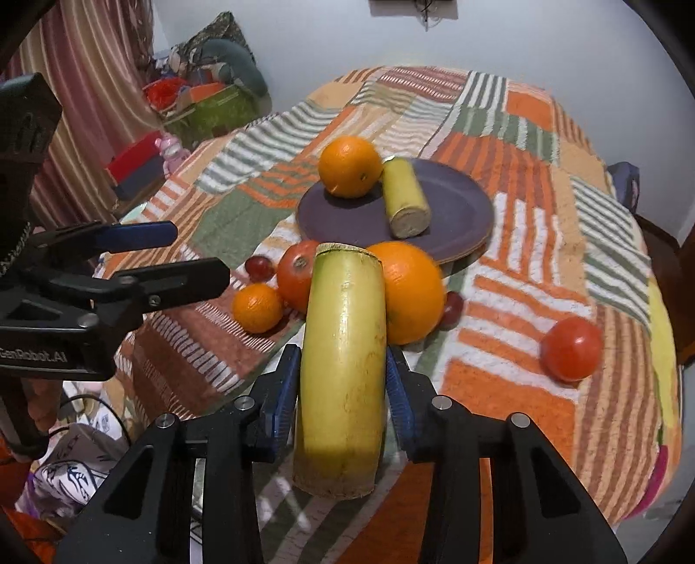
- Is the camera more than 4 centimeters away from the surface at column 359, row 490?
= Yep.
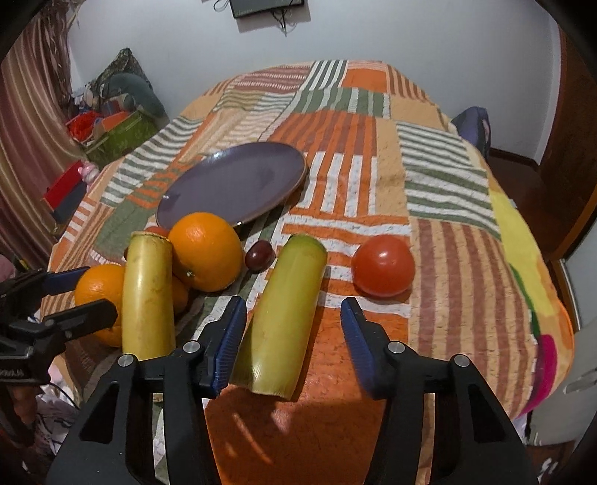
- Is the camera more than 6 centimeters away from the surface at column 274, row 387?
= Yep.
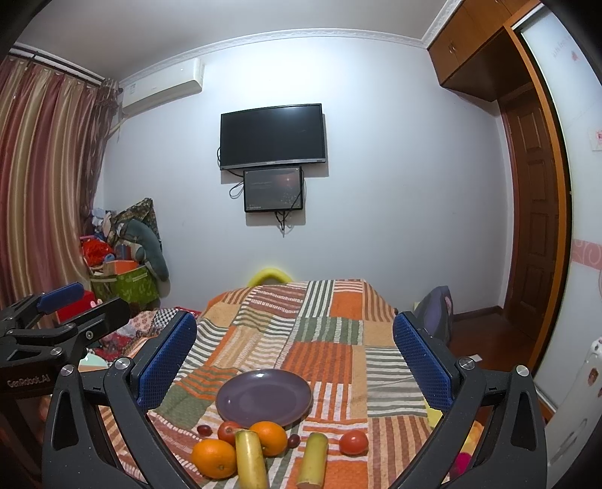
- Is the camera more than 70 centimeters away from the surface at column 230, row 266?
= Yep.
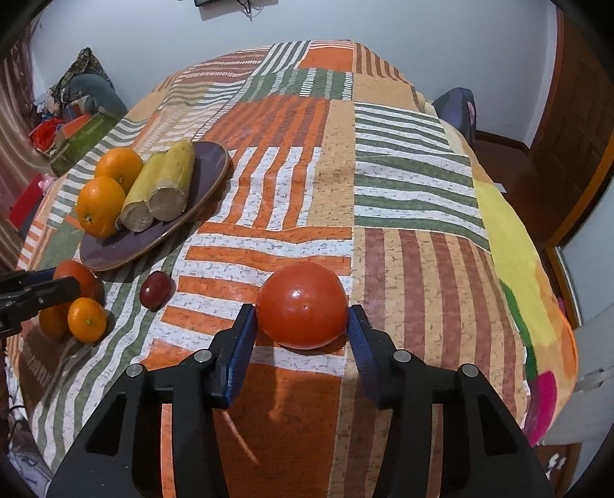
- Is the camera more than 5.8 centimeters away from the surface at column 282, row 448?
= Yep.
